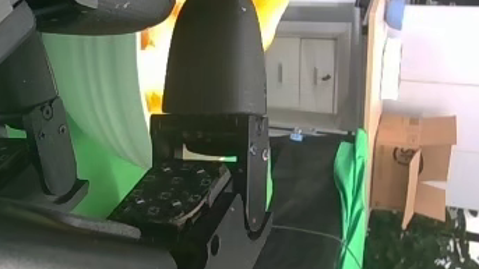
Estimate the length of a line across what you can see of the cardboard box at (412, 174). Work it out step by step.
Physical size: about 44.6 cm
Opposite edges: (410, 221), (416, 119)
Apparent size = sqrt((416 - 410)^2 + (221 - 119)^2) = 102 px
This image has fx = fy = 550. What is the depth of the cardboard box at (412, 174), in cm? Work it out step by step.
Depth = focal length * physical size / apparent size = 550 * 44.6 / 102 = 240.5 cm
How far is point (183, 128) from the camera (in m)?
0.19
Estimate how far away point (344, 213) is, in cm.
116.5
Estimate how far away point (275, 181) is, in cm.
125.4
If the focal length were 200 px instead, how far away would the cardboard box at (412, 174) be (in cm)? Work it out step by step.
Depth = focal length * physical size / apparent size = 200 * 44.6 / 102 = 87.5 cm
